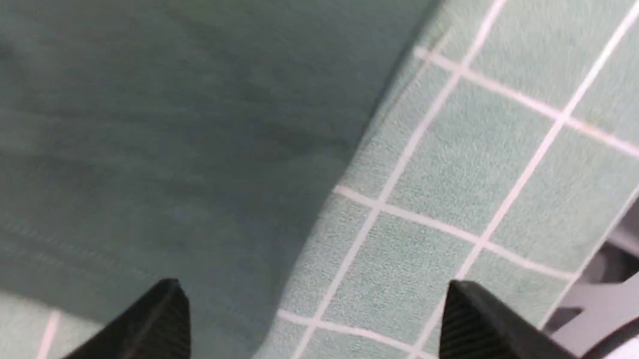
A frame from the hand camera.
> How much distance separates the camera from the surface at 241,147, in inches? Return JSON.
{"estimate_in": 6.3}
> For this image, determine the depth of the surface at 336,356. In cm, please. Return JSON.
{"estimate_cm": 18.9}
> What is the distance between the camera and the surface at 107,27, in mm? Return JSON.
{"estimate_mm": 142}
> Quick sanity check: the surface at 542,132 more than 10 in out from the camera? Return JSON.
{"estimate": false}
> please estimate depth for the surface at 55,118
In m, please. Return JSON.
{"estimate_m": 0.147}
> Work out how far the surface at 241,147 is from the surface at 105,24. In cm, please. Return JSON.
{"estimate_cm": 4.9}
